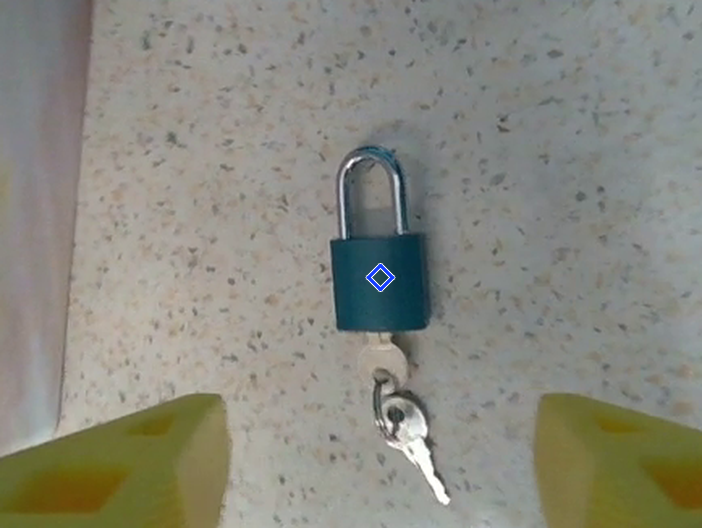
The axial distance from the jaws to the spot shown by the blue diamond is 7 cm.
